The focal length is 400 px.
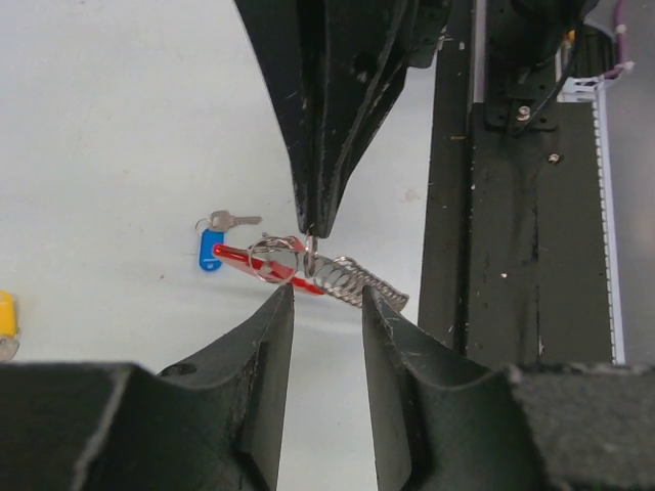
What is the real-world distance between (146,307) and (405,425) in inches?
14.41

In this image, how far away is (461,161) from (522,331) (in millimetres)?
180

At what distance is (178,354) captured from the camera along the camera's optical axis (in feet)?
1.191

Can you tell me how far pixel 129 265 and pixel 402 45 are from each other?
351mm

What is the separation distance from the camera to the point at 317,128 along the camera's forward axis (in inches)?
5.49

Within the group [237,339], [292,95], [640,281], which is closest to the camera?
[237,339]

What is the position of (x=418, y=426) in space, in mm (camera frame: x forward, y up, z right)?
(60, -27, 13)

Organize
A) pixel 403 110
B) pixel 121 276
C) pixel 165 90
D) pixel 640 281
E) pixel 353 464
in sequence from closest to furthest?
pixel 353 464 → pixel 640 281 → pixel 121 276 → pixel 403 110 → pixel 165 90

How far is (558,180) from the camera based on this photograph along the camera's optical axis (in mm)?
379

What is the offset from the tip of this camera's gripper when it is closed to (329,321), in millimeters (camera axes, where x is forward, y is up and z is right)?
(211, -48, 0)

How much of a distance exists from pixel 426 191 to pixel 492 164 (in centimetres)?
7.1

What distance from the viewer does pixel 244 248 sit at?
15.38 inches

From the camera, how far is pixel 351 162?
167 mm

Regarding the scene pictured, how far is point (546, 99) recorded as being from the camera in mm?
395

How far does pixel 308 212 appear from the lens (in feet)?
0.533

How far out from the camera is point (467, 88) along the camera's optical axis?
0.441 meters

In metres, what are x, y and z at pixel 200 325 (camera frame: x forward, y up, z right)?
(0.370, -0.072, -0.121)

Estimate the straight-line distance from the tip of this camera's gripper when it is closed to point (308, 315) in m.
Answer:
0.220

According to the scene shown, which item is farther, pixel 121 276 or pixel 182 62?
pixel 182 62

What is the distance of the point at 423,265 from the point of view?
375 millimetres

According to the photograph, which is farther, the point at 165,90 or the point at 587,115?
the point at 165,90

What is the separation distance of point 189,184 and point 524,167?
0.339 m

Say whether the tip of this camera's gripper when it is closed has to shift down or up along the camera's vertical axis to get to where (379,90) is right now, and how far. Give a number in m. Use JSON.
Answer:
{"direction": "up", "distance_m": 0.078}

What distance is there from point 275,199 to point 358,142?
24.5 centimetres

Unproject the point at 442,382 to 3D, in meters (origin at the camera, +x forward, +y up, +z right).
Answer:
(0.067, -0.023, 0.019)

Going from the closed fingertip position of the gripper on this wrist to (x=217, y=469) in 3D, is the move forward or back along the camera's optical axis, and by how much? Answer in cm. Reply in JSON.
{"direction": "back", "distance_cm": 8.6}

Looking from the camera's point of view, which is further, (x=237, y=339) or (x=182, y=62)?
(x=182, y=62)
